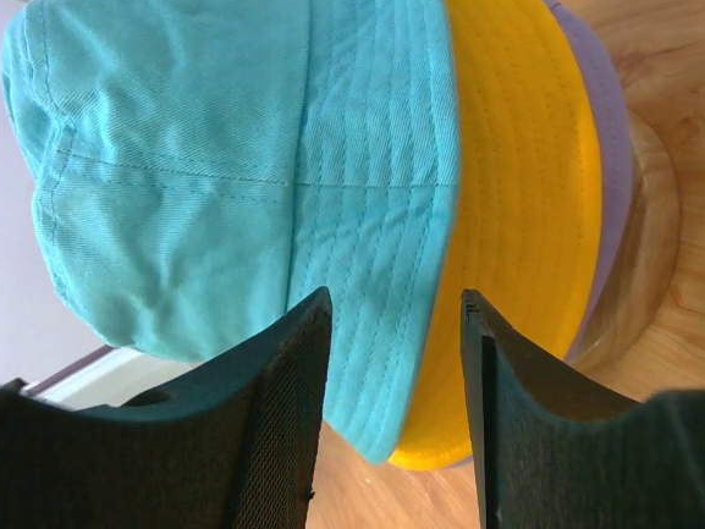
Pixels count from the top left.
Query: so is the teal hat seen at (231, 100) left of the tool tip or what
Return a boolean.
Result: True
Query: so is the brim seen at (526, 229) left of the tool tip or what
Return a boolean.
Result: False
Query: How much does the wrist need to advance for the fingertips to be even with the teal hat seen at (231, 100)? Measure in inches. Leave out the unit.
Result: 2.0
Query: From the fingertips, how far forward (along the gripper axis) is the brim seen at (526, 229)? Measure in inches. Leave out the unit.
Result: 1.1
